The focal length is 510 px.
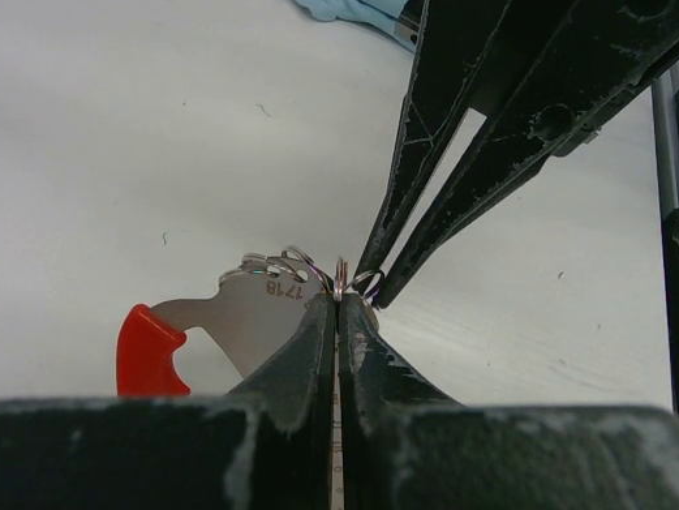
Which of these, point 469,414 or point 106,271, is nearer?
point 469,414

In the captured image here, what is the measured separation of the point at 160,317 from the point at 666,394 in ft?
0.92

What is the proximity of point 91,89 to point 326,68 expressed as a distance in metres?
0.18

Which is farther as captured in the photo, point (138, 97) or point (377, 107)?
point (377, 107)

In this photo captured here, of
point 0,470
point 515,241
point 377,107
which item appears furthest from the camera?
point 377,107

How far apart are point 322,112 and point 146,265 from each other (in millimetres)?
181

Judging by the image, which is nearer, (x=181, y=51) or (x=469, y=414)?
(x=469, y=414)

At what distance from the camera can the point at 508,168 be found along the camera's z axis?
12.8 cm

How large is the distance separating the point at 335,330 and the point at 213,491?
87mm

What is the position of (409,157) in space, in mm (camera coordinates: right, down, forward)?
(19, -27, 137)

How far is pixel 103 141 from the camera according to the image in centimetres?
34.0

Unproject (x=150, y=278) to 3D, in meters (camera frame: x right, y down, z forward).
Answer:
(-0.105, 0.013, 0.285)

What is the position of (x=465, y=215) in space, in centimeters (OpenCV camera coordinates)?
(3.5, -1.1, 14.0)

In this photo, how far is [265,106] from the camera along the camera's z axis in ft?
1.26

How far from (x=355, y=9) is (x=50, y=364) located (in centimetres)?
38.1

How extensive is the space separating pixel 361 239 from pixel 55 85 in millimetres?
253

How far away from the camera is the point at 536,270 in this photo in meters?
0.33

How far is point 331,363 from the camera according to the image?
0.314 feet

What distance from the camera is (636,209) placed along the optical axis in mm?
377

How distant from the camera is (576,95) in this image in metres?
0.11

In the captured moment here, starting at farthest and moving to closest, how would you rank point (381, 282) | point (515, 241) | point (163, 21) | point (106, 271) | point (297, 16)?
point (297, 16) > point (163, 21) > point (515, 241) > point (106, 271) > point (381, 282)

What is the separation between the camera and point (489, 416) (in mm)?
33

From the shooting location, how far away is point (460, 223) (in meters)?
0.14
